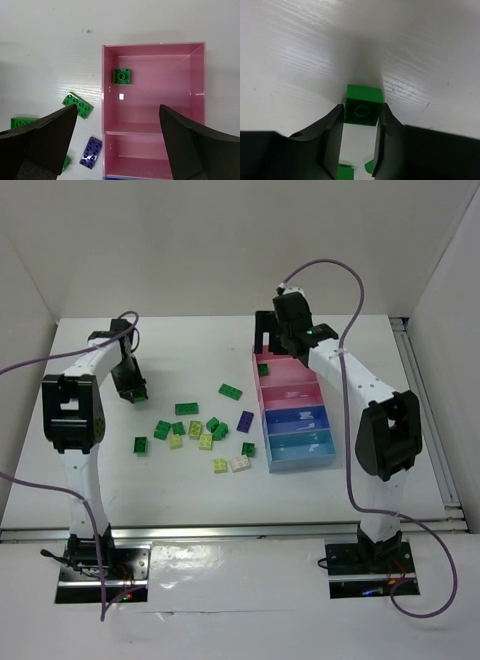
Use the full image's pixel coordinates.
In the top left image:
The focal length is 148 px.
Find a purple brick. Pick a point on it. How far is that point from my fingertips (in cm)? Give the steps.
Where the fingertips would meet: pixel (117, 107), depth ≈ 14.9 cm
Purple brick: pixel (91, 150), depth ≈ 31.8 cm
Forward = object depth - fingertip depth = 31.8 - 14.9 = 16.9 cm
Right of the fingertips ≈ -6.4 cm
Down from the fingertips ≈ 11.5 cm
Distance = √(forward² + right² + down²) = √(16.9² + (-6.4)² + 11.5²) = 21.4 cm
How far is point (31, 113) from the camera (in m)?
0.34
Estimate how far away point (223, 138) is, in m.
0.07
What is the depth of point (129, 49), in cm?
26.6
